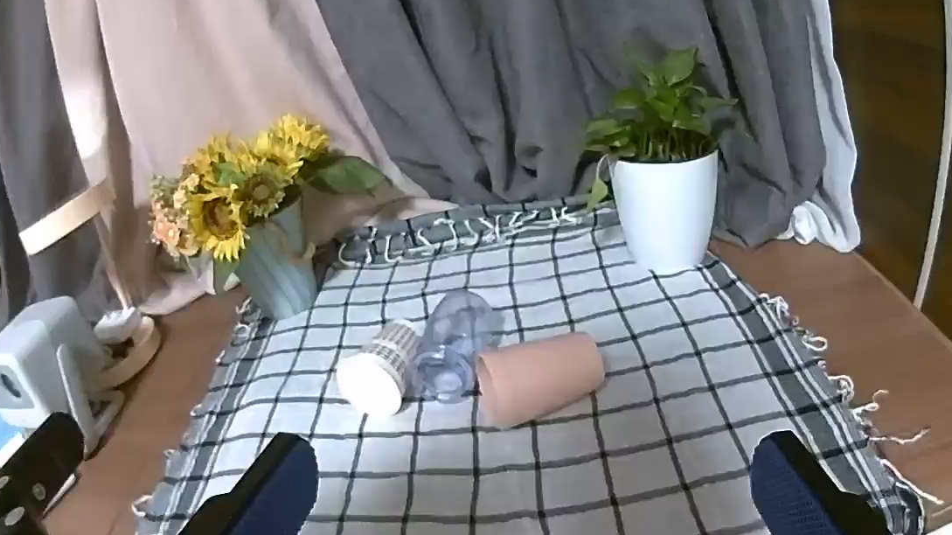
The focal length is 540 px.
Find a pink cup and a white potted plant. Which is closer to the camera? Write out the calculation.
Pink cup: pixel (540, 378), depth: about 47.0 cm
White potted plant: pixel (664, 182), depth: about 61.0 cm
Comparison: 47.0 < 61.0
Closer to the camera: pink cup
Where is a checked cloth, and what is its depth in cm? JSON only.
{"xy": [525, 523], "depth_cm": 39.7}
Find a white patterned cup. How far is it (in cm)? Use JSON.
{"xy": [378, 371], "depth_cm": 50.9}
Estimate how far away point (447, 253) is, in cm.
82.2
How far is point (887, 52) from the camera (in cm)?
48.8
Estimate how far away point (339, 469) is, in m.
0.470
